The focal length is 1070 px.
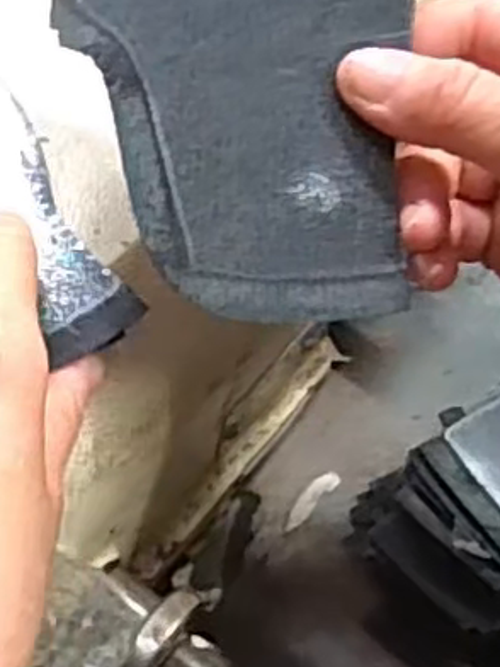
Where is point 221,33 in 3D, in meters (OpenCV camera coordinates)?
(-0.007, -0.074, 0.259)

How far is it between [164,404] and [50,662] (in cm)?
7.8

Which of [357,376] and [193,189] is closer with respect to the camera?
[193,189]

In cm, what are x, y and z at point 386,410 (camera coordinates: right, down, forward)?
(5.5, 3.1, 44.2)

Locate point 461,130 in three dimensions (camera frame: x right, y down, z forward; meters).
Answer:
(0.047, -0.045, 0.237)

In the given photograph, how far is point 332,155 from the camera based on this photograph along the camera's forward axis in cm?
25.7

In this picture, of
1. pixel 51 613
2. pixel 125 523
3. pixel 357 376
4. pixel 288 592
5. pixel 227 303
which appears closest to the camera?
pixel 227 303

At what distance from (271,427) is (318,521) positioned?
3.9 centimetres

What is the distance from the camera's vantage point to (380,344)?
1.498ft

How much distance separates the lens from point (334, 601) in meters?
0.400

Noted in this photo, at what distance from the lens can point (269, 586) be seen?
0.398 meters

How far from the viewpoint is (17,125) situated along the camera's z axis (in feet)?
1.035

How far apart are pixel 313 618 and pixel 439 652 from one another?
4.6 centimetres

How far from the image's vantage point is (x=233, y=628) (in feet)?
1.276

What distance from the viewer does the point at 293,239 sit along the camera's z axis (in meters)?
0.255

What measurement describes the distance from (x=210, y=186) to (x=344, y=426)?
7.94 inches

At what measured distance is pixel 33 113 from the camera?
319mm

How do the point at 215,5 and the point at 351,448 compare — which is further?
the point at 351,448

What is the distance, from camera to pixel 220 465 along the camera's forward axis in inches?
15.65

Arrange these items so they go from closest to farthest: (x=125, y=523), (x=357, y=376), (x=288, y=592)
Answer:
(x=125, y=523) < (x=288, y=592) < (x=357, y=376)

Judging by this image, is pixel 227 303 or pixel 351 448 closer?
pixel 227 303

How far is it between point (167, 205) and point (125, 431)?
8.0 centimetres

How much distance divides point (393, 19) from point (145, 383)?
0.405 ft
